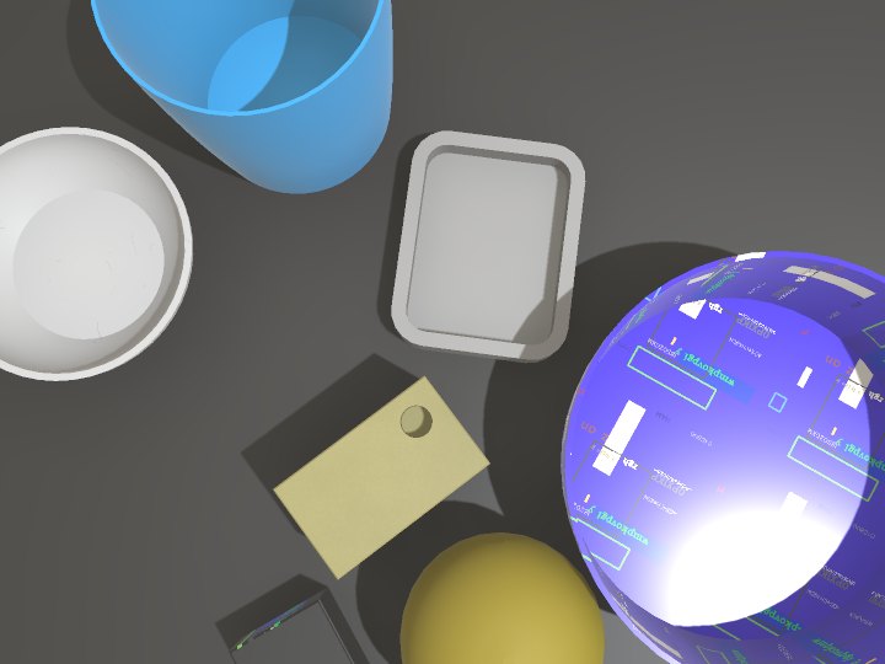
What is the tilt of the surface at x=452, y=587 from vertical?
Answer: 40 degrees.
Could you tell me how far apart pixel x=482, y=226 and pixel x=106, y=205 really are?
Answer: 0.143 meters.
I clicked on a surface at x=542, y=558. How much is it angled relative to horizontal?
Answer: 65 degrees.
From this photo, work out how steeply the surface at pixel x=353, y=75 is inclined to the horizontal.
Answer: 89 degrees.
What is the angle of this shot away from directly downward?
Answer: 7 degrees.
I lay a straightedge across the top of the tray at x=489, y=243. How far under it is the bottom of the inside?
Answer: 0.010 meters.
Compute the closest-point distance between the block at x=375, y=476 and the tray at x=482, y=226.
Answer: 0.012 meters.
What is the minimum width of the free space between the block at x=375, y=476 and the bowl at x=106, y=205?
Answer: 0.068 meters.
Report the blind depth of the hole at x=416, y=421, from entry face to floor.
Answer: 0.007 meters.
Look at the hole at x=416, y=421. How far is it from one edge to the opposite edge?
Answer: 0.010 meters.
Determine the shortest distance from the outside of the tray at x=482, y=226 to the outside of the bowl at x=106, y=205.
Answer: 0.072 meters.
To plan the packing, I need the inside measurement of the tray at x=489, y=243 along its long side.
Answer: 0.071 meters.
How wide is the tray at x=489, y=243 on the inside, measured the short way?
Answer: 0.054 meters.
